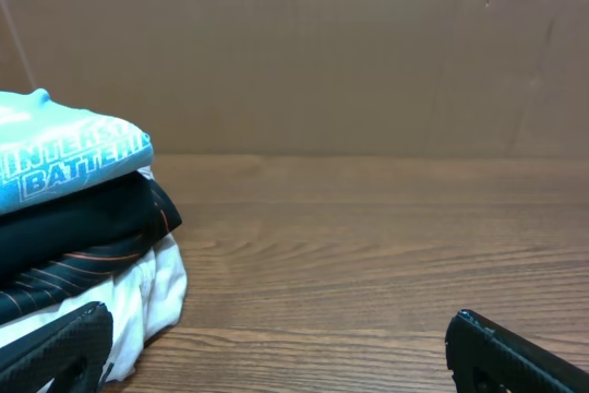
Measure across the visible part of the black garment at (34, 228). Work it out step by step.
True size ≈ 3.8 cm
Opposite edges: (27, 208), (46, 260)
Apparent size = √((46 − 27)² + (260 − 208)²) = 55 px
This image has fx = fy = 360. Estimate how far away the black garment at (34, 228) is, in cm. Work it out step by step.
Depth = focal length × true size ÷ apparent size = 360 × 3.8 ÷ 55 = 24.9 cm
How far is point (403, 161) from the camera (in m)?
0.598
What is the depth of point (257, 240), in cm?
40.7
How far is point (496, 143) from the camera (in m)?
0.596
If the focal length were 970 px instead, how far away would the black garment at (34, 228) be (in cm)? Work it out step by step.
Depth = focal length × true size ÷ apparent size = 970 × 3.8 ÷ 55 = 67.0 cm
